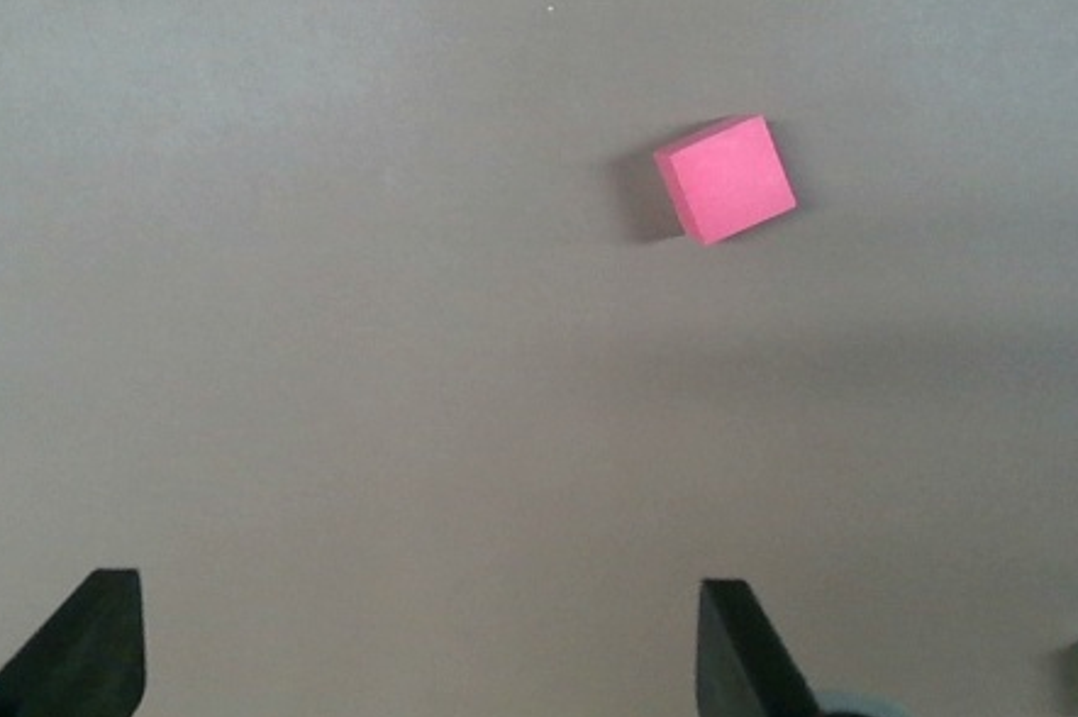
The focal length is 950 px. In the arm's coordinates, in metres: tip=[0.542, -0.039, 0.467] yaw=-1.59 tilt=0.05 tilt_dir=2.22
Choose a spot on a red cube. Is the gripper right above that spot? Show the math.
Red cube: pixel (725, 181)
Where the gripper would land: (492, 284)
Error right in the image ≈ 0.140 m
Error up in the image ≈ 0.067 m
Image right, in the arm's axes = (cos(yaw), sin(yaw)) = (cos(-1.59), sin(-1.59)) = (-0.019, -1.000)
Image up, in the arm's axes = (-sin(yaw), cos(yaw)) = (1.000, -0.019)
Move = error right * image right + error up * image up = 0.140 * (-0.019, -1.000) + 0.067 * (1.000, -0.019) = (0.064, -0.141) m
Target = tip + move = (0.542, -0.039) + (0.064, -0.141) = (0.606, -0.180) m
Length of the move = sqrt(0.064^2 + (-0.141)^2) = 0.155 m
Lined up (within 0.02 m)? 0.155 >= 0.02, so no
